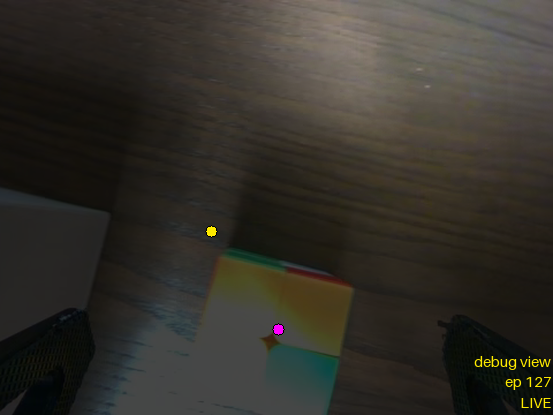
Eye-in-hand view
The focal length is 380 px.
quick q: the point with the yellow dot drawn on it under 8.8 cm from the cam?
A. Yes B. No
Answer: B.
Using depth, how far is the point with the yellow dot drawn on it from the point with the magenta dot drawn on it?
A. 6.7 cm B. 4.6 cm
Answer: A.
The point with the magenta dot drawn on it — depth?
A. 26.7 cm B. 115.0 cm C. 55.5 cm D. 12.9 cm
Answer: D.
